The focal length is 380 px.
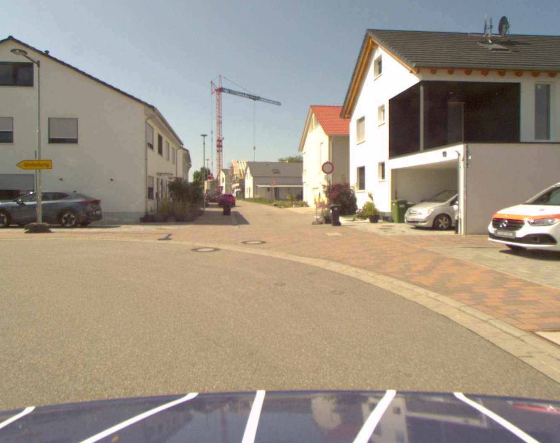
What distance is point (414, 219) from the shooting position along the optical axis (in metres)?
14.5

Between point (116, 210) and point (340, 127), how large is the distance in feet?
59.8

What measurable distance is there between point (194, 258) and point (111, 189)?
1167cm

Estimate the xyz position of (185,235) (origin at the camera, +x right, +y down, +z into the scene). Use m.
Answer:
(-3.47, 0.49, 14.06)

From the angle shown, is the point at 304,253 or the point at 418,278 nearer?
the point at 418,278

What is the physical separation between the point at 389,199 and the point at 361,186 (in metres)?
4.49

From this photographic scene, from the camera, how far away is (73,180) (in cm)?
1891

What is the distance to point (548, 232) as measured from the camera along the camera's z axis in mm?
7807

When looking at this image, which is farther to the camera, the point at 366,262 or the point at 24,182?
the point at 24,182

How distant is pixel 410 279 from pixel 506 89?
44.1ft

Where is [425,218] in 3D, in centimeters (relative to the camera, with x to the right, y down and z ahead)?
(530, -16, 1430)

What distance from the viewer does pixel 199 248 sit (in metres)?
11.3

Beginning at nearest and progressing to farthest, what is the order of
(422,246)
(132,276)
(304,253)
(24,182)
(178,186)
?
(132,276) → (304,253) → (422,246) → (24,182) → (178,186)

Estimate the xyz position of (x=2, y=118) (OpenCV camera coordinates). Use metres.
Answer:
(-13.77, -5.10, 18.18)

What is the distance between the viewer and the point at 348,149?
2965cm

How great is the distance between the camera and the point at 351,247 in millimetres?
10905

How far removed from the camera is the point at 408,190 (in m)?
18.8

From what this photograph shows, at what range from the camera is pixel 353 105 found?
23.5 m

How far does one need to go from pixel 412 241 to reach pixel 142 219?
13.3 meters

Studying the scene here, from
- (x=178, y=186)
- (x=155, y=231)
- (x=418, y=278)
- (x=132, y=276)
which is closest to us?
(x=418, y=278)

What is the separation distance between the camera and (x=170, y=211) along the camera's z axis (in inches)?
811

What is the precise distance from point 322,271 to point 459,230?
7.14m
